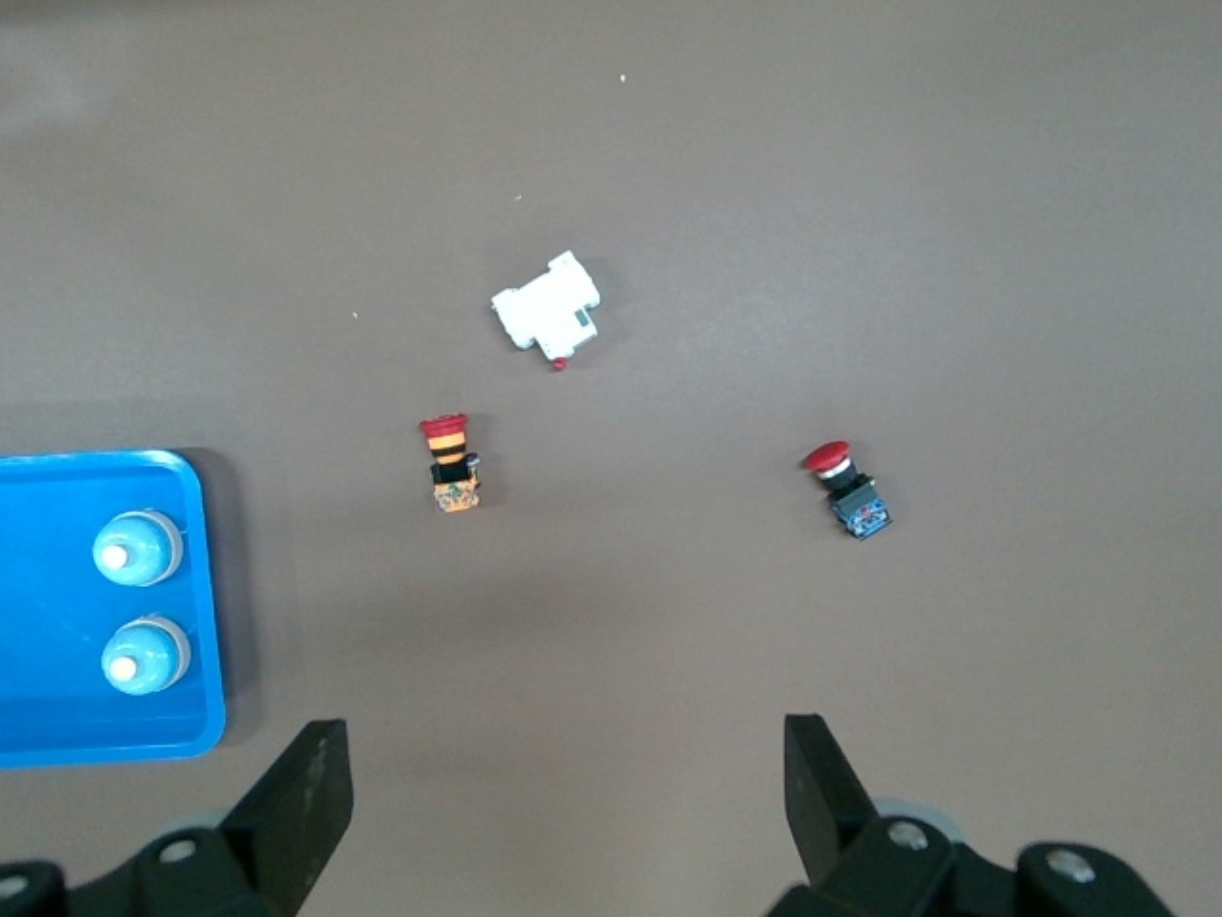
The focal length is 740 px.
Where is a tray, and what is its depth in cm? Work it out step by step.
Location: (62, 610)
Endpoints: (100, 454), (113, 761)
Size in pixels = sqrt((113 - 100)^2 + (761 - 454)^2) = 307 px
Physical size: about 26.5 cm
Distance = focal length * physical size / size in pixels = 740 * 26.5 / 307 = 63.9 cm
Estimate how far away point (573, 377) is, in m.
0.616
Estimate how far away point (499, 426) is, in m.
0.621
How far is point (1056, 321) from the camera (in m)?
0.608
